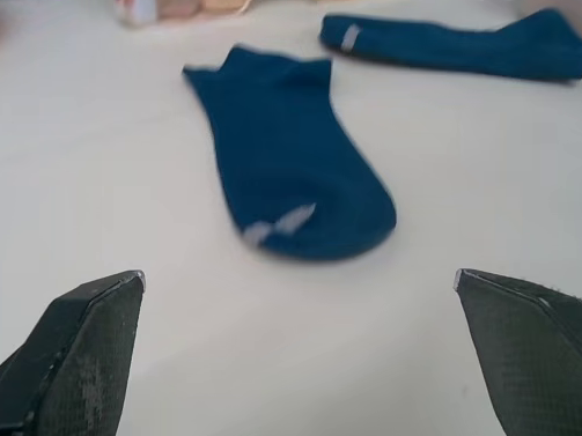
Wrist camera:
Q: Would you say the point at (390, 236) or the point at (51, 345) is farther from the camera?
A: point at (390, 236)
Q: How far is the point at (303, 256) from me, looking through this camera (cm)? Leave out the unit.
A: 19.4
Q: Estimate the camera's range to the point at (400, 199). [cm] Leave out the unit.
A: 23.5
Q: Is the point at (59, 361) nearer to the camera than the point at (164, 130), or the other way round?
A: point at (59, 361)
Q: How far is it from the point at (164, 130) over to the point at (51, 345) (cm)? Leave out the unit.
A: 22.4
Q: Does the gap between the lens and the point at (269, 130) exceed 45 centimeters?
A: No
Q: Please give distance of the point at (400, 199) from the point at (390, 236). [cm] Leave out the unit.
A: 2.9
